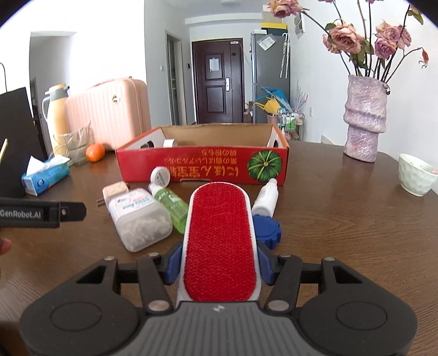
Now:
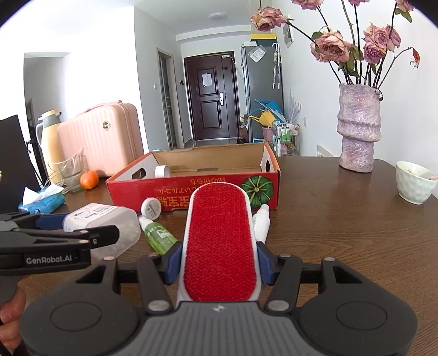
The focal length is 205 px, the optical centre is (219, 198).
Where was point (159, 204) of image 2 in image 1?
[168, 174]
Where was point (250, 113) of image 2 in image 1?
[255, 99]
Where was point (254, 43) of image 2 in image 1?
[265, 31]
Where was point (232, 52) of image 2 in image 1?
[241, 39]
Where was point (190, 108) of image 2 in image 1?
[195, 92]
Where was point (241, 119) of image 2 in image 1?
[246, 106]
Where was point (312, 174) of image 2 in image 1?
[317, 158]
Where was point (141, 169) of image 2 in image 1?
[149, 142]
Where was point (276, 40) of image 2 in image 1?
[286, 30]
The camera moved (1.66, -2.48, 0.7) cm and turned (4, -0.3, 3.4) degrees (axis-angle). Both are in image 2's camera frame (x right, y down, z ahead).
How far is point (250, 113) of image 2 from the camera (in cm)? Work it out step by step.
Match in image 1: (255, 99)
Lens distortion: too large to triangulate
Estimated depth ≈ 283.7 cm
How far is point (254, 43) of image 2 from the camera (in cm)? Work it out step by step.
Match in image 1: (265, 31)
Lens distortion: too large to triangulate
Estimated depth ≈ 233.5 cm
